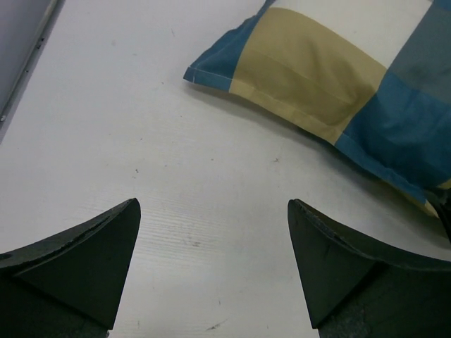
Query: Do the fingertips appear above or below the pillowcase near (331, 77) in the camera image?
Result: Below
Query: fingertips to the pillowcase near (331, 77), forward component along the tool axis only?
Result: 253 millimeters
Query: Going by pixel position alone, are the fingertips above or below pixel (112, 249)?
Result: Above
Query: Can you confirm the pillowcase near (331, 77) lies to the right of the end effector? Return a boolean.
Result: True
